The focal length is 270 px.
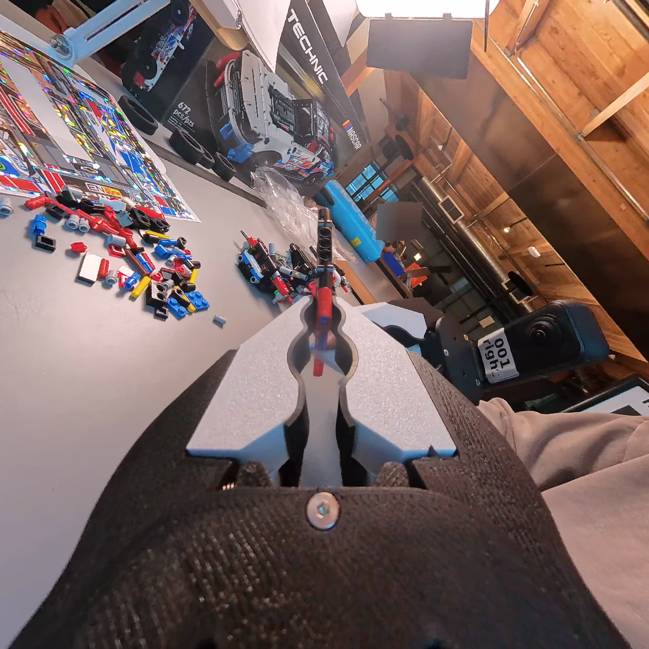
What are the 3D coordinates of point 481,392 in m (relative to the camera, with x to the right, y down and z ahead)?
(0.130, 0.057, 0.226)

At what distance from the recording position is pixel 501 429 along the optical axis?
363 millimetres

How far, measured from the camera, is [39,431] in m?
0.10

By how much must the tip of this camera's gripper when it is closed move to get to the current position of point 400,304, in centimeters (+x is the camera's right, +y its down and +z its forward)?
(5.9, -0.1, 5.9)

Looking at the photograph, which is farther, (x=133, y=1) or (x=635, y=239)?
(x=635, y=239)

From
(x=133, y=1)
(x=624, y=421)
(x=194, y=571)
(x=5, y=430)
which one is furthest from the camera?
(x=624, y=421)

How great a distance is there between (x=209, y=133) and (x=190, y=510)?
0.56 metres

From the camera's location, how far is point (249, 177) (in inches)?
22.38

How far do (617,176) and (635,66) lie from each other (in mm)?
971

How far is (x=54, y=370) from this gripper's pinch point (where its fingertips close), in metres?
0.13

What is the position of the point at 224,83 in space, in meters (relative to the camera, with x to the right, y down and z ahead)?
(-0.149, -0.360, 0.407)

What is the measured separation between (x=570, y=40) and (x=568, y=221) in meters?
1.79

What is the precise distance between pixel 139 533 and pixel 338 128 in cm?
70.5

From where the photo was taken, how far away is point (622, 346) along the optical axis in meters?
4.48

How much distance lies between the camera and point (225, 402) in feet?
0.25

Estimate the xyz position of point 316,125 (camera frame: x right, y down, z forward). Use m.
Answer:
(-0.017, -0.399, 0.546)

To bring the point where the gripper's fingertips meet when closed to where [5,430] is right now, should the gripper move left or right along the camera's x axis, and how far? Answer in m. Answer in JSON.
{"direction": "left", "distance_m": 0.115}

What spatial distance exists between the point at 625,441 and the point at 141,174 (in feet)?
1.90

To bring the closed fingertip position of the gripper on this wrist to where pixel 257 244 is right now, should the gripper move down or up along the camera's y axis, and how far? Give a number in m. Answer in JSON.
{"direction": "up", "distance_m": 0.079}

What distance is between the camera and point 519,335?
205 mm

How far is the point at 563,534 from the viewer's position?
0.24 m

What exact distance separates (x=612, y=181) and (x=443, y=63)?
388.9cm

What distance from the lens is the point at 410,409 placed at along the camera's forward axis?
0.07 m

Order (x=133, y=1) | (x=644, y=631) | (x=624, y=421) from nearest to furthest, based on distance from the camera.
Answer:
(x=644, y=631), (x=133, y=1), (x=624, y=421)

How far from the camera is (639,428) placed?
29.9 cm

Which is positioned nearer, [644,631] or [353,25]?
[644,631]

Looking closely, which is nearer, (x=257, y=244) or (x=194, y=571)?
(x=194, y=571)
